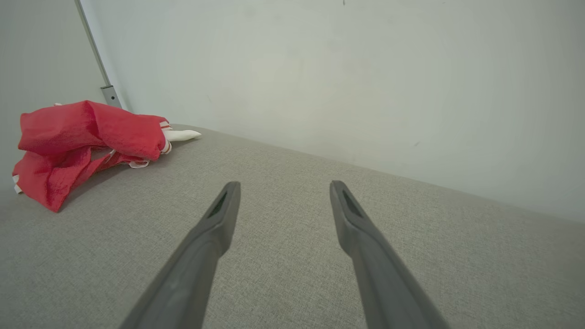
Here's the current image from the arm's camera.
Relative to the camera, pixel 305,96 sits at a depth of 50.0 cm.
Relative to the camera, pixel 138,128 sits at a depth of 32.3 cm.
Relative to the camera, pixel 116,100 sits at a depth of 83.7 cm.
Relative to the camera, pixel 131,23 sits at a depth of 65.7 cm.
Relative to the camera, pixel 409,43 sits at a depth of 36.5 cm.
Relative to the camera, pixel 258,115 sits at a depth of 58.9 cm.
